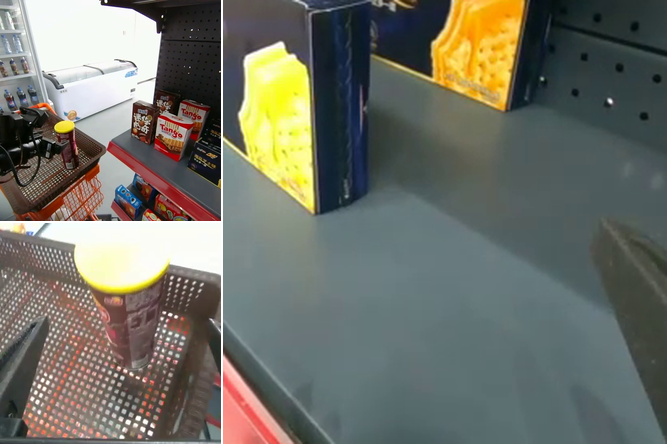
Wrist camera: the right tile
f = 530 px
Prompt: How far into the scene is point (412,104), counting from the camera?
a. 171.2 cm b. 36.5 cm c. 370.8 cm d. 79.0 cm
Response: b.

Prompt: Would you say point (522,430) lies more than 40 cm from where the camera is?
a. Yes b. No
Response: b.

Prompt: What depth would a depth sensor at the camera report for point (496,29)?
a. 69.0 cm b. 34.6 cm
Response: b.

